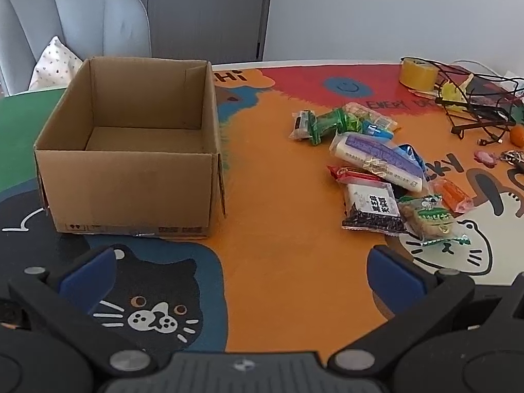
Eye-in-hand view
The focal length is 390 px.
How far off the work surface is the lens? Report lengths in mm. 268 millimetres
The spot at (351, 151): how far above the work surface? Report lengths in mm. 39 millimetres
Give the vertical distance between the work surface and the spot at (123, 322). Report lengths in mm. 0 millimetres
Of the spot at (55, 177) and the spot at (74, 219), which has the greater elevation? The spot at (55, 177)
